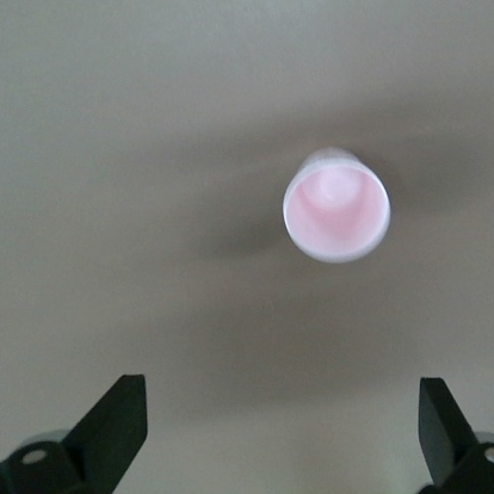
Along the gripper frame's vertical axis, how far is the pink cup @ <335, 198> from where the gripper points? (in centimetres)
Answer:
Move the gripper 5.4 centimetres up.
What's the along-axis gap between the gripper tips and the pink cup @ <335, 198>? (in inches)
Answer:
9.3 inches along the approach axis.
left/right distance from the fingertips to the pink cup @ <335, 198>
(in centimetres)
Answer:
2.9 centimetres right, more or less.
